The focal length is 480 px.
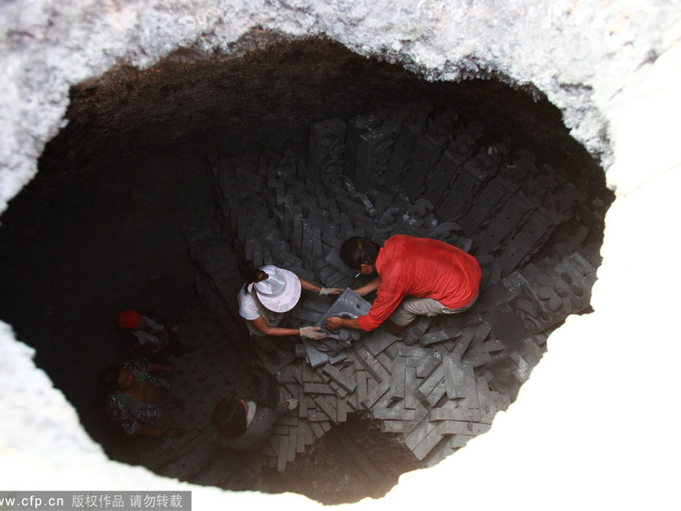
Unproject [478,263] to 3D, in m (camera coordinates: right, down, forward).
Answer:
(1.32, 0.07, 4.57)

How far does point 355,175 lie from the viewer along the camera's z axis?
204 inches

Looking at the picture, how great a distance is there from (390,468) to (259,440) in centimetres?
126

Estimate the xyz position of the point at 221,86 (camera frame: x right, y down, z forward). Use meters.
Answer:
(-1.02, -1.45, 4.06)

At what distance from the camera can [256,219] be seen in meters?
5.06

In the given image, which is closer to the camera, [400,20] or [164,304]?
[400,20]

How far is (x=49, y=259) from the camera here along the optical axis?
4458 millimetres

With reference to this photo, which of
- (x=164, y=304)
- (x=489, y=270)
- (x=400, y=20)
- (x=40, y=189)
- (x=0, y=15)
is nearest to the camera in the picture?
(x=0, y=15)

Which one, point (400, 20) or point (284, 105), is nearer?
point (400, 20)

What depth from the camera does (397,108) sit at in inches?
192

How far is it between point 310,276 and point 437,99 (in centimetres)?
212

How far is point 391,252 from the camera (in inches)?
156

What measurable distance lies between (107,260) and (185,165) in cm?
131

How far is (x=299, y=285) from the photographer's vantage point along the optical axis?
417 centimetres

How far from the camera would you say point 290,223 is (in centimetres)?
490

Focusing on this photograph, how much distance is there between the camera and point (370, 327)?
3.99 metres

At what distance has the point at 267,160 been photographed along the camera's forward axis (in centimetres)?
530

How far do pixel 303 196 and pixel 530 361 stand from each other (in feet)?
8.95

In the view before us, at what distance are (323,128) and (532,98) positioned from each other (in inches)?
79.9

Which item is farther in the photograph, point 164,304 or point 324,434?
point 164,304

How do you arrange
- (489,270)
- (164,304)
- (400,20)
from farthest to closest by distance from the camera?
(164,304) → (489,270) → (400,20)

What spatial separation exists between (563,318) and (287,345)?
98.6 inches

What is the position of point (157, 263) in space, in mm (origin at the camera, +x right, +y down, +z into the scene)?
(-2095, 89, 5413)
